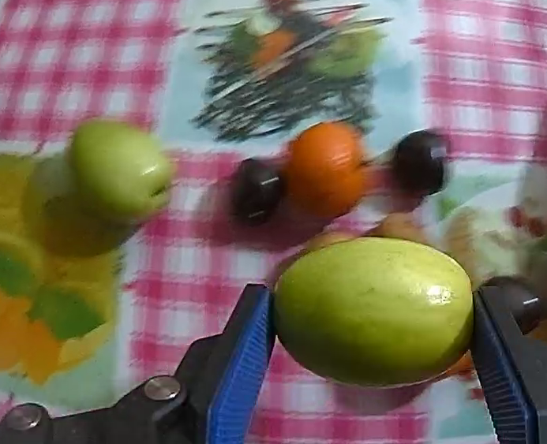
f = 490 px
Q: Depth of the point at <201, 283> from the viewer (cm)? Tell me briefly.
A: It's roughly 20.1 centimeters from the lens.
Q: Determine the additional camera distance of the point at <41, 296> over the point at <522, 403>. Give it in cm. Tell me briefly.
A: That's about 12.7 centimeters.
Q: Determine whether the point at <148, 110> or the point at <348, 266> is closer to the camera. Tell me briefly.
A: The point at <348, 266> is the nearer one.
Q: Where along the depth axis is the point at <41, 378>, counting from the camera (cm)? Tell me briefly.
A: I'd say 19.6 centimeters.
